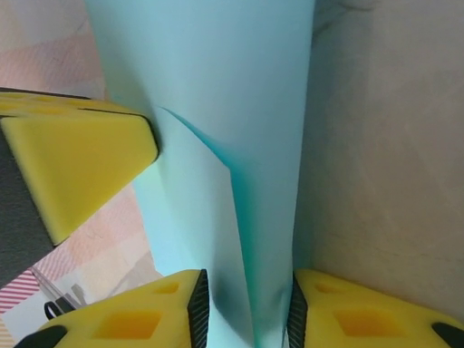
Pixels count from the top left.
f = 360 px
(1) What's the fingertip-to-target distance if the target is the paper at [218, 43]?
(A) 61 millimetres (B) 40 millimetres (C) 26 millimetres (D) 94 millimetres
Solution: A
